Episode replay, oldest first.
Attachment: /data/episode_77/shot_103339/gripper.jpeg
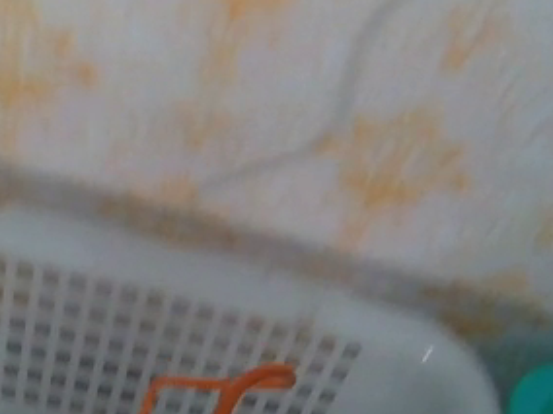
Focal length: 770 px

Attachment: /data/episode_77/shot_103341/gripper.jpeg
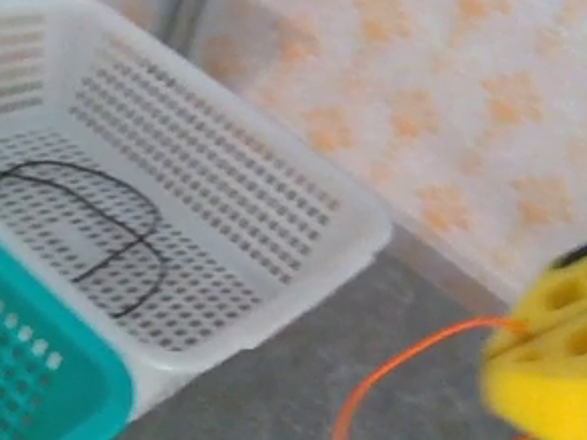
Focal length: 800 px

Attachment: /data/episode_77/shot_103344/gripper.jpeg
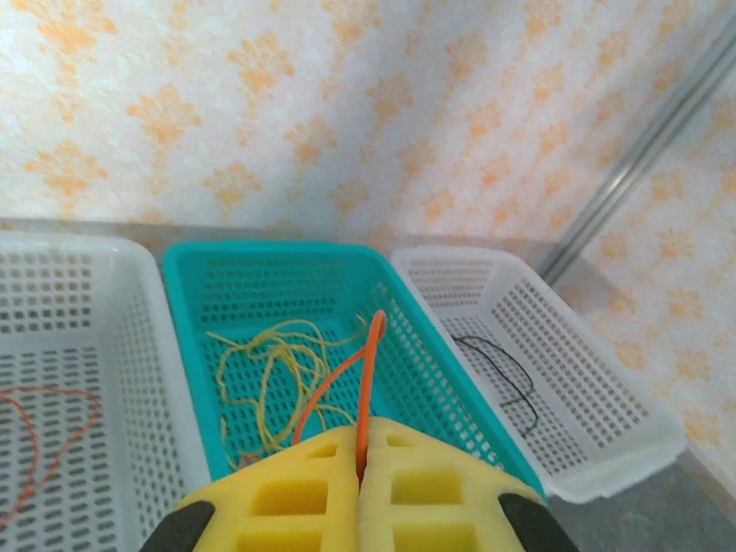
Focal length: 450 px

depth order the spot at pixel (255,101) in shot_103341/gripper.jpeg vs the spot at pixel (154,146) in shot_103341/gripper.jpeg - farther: the spot at pixel (255,101) in shot_103341/gripper.jpeg
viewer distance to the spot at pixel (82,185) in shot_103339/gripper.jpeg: 308 millimeters
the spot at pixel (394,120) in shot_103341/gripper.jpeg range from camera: 770 millimeters
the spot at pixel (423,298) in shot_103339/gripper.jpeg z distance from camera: 340 millimeters
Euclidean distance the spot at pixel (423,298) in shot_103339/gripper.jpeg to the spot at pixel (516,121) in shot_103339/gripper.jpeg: 99 millimeters
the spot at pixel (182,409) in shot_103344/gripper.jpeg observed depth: 318 millimeters
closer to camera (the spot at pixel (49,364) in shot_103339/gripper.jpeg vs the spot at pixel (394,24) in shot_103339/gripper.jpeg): the spot at pixel (394,24) in shot_103339/gripper.jpeg
